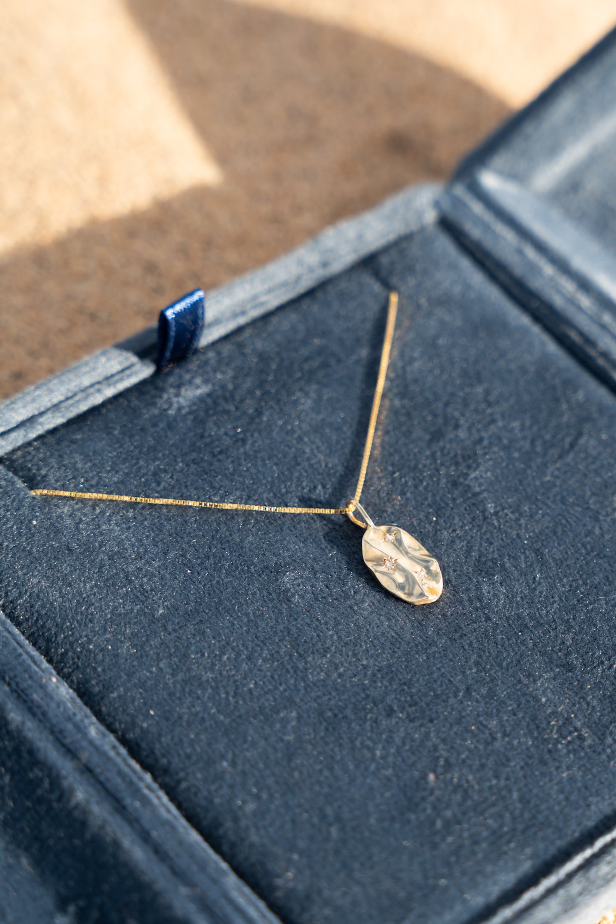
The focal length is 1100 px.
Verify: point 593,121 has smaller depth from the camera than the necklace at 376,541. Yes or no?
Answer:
no
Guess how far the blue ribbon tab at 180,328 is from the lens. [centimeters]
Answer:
17.7
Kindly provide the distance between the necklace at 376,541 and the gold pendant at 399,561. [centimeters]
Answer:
0.5
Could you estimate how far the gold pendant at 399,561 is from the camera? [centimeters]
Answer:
16.5
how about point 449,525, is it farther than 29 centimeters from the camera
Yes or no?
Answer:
no
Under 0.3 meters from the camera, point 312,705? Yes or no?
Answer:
yes
